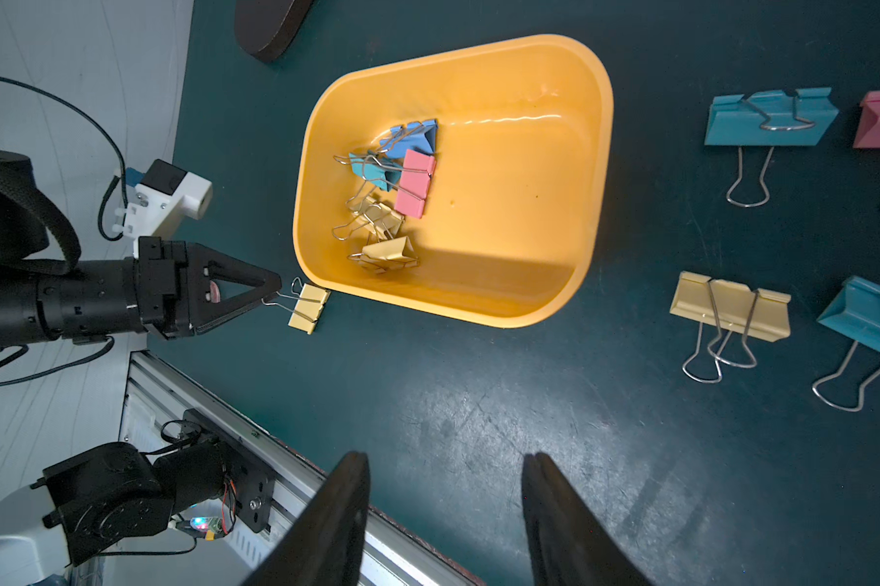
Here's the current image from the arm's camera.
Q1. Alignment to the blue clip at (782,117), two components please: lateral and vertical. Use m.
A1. right: 0.190 m, up: 0.084 m

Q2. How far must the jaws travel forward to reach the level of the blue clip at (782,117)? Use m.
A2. around 0.140 m

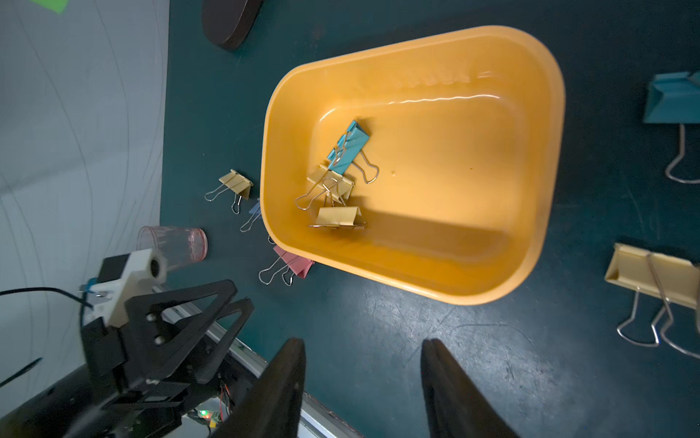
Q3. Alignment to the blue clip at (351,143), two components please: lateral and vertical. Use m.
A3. left: 0.007 m, up: 0.035 m

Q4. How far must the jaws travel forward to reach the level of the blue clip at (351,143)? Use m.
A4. around 0.198 m

